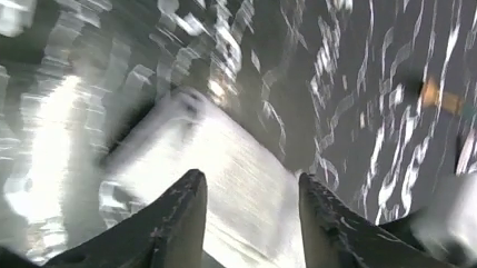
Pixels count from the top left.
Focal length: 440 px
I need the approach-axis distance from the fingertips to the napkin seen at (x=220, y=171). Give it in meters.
~0.097 m

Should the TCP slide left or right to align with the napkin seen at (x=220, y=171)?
left

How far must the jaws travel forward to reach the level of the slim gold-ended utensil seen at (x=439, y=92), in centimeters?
~26.5 cm

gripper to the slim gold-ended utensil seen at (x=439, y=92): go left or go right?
right

